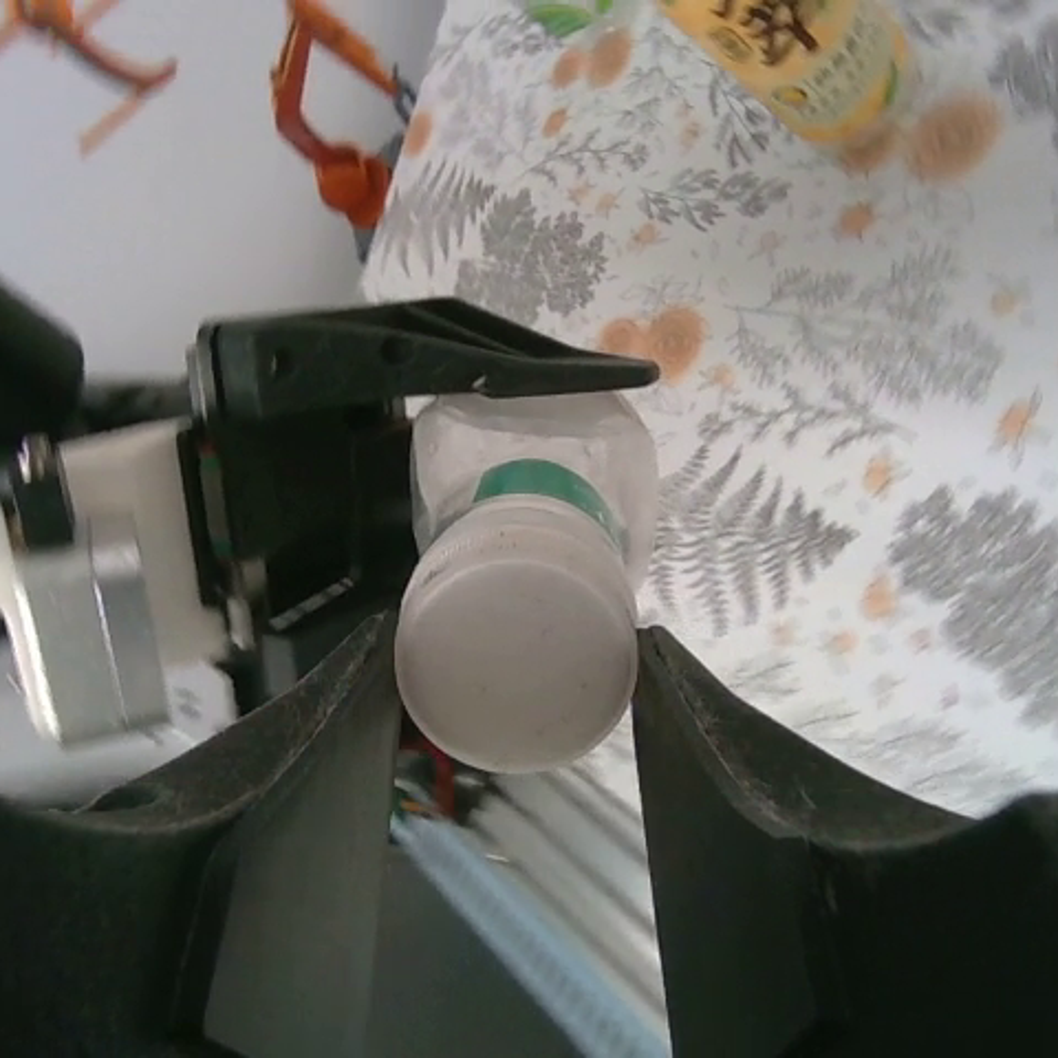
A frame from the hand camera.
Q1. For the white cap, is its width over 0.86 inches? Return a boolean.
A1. True

